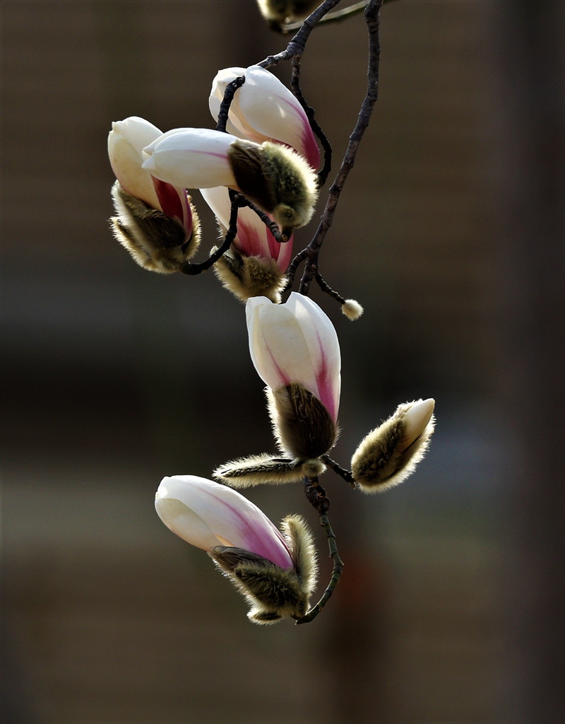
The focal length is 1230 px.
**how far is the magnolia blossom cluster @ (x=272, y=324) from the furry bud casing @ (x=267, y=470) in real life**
4.9 centimetres

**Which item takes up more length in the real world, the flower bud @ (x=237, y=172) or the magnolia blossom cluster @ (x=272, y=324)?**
the magnolia blossom cluster

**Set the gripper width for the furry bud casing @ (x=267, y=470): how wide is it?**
1.0 centimetres

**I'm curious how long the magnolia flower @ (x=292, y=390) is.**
6.4 centimetres

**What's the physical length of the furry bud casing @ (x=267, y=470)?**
3.7 centimetres

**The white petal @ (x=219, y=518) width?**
2.3 centimetres

